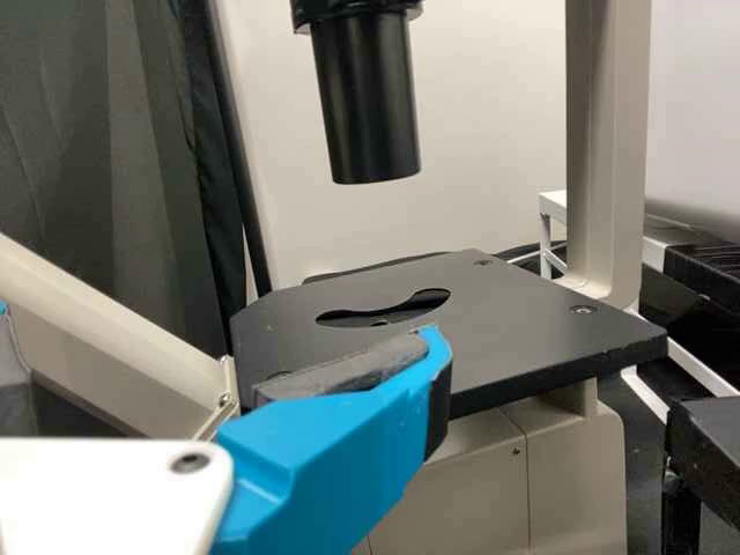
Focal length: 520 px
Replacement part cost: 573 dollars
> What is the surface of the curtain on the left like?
It is dark fabric with soft vertical folds.
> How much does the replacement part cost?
The replacement part costs 573 dollars.
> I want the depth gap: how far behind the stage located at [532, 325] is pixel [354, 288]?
3.1 inches
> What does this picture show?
A blue gripper is in front of what looks like an inverted microscope, with a flat black plate, a black cylinder above it and a dark curtain to the left.
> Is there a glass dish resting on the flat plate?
No, there isn't.
